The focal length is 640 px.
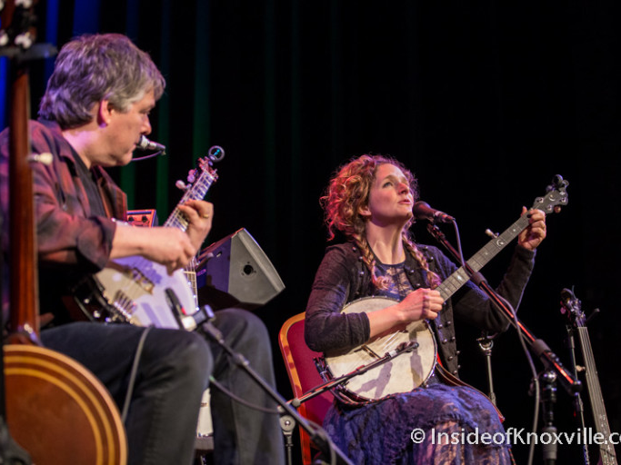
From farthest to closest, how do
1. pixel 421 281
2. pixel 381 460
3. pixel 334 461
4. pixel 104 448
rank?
pixel 421 281 → pixel 381 460 → pixel 334 461 → pixel 104 448

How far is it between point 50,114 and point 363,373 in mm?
1719

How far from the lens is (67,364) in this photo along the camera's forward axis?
1.38 meters

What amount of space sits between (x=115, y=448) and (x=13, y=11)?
1.04 metres

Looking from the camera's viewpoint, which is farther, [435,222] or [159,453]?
[435,222]

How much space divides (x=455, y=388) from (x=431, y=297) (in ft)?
1.45

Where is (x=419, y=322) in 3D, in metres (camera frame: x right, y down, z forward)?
(0.53, 0.44, 3.14)

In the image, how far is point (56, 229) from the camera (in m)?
1.60

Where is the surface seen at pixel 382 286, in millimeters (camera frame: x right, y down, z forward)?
(367, 277, 3278)

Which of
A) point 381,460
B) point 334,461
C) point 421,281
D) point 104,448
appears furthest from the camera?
point 421,281

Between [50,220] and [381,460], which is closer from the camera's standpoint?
[50,220]

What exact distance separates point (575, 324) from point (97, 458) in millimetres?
2806

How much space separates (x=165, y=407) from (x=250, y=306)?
1108 mm

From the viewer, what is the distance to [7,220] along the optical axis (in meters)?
1.53

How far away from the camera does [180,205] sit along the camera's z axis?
6.56 ft

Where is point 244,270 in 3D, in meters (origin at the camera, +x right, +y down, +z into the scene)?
(-0.27, 0.16, 2.64)

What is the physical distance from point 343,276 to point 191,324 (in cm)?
157

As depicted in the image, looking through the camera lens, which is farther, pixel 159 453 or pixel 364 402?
pixel 364 402

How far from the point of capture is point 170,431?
156cm

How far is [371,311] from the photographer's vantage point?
124 inches

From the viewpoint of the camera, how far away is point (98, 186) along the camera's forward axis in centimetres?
218

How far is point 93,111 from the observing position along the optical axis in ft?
6.68

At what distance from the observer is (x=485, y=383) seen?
428 centimetres
